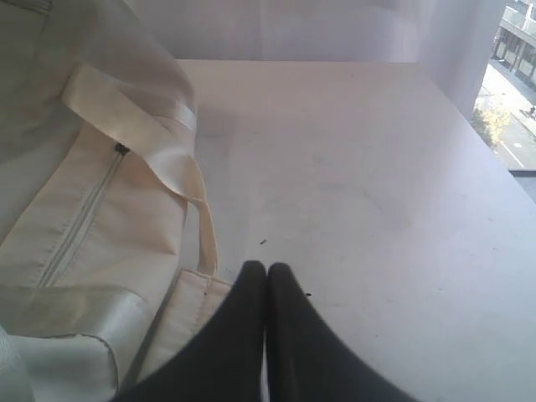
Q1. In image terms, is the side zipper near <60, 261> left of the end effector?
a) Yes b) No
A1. a) Yes

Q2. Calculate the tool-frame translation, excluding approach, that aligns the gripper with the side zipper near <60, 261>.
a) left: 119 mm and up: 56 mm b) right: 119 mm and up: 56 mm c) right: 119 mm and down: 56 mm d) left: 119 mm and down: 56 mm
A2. d) left: 119 mm and down: 56 mm

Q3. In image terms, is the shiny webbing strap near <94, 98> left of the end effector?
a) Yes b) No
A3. a) Yes

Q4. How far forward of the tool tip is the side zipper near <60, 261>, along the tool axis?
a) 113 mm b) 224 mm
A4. a) 113 mm

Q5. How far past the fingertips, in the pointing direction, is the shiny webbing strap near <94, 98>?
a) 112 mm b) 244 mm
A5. b) 244 mm

